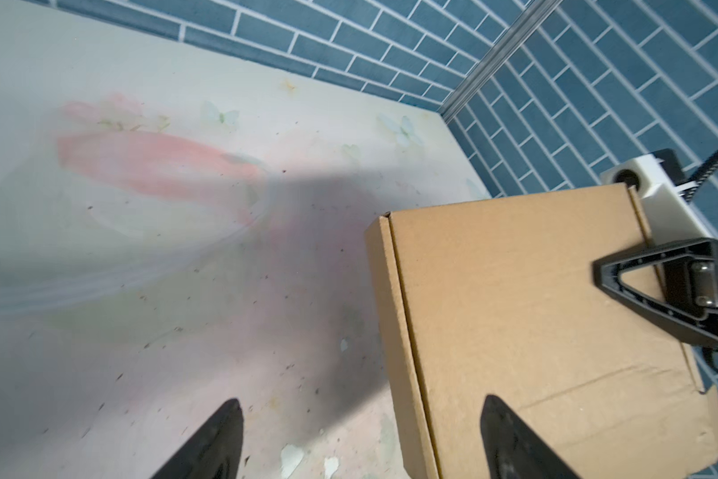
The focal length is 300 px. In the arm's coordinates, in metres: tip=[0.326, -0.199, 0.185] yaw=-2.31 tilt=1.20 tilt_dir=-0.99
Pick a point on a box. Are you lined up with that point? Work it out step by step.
Box: at (500, 320)
Where the gripper would land, going straight down: (218, 455)
Error right in the picture ≈ 0.109 m
Error up in the picture ≈ 0.056 m
Picture right, in the arm's axes = (cos(yaw), sin(yaw)) = (cos(-2.31), sin(-2.31)) = (-0.674, -0.739)
Picture up, in the arm's axes = (-sin(yaw), cos(yaw)) = (0.739, -0.674)
Move = error right * picture right + error up * picture up = 0.109 * (-0.674, -0.739) + 0.056 * (0.739, -0.674) = (-0.032, -0.118) m
Target = tip + move = (0.326, -0.199) + (-0.032, -0.118) = (0.294, -0.317) m
Length of the move = sqrt((-0.032)^2 + (-0.118)^2) = 0.122 m
Lined up (within 0.02 m)? 0.122 >= 0.02, so no
